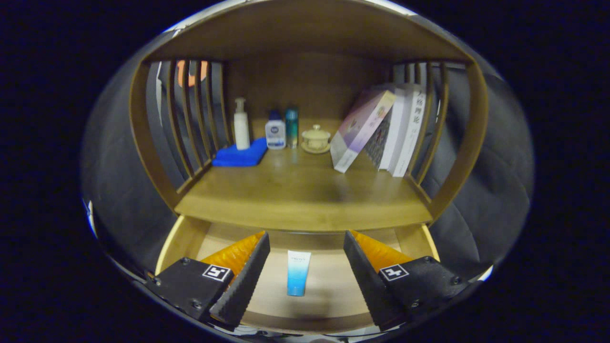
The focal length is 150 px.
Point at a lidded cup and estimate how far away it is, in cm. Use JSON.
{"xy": [315, 138], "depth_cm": 39.9}
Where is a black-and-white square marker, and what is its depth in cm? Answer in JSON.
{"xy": [217, 273], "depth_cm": 5.7}
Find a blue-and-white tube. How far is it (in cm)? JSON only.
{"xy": [298, 273], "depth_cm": 23.0}
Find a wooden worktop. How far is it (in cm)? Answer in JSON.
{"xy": [305, 190], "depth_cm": 29.9}
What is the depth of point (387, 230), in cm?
31.7
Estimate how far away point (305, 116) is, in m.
0.439
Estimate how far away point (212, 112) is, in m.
0.327
